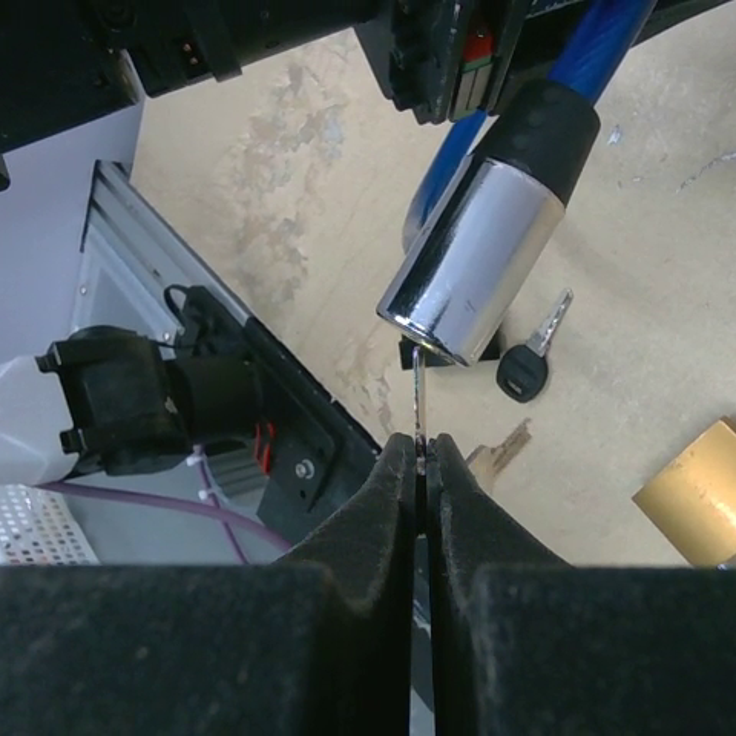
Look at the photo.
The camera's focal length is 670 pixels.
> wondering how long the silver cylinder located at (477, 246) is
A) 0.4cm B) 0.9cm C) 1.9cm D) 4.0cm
D
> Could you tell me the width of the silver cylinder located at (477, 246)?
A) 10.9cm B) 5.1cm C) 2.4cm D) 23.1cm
C
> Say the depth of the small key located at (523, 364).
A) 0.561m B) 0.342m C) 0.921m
B
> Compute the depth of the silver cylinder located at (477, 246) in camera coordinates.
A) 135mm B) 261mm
A
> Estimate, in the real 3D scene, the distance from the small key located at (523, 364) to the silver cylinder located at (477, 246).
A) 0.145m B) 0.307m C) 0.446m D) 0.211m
D
